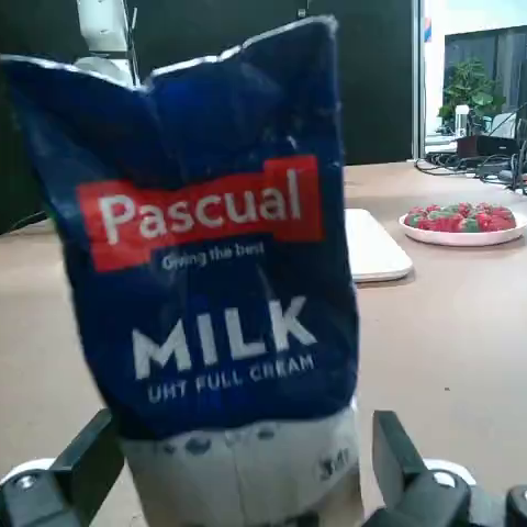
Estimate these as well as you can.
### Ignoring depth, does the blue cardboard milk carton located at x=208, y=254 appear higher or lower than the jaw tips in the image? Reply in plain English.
The blue cardboard milk carton located at x=208, y=254 is higher in the image.

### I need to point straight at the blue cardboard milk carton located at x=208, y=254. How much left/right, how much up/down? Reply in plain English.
0.3 inches to the left and 2.5 inches up in the gripper's own frame.

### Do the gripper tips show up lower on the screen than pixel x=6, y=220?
Yes.

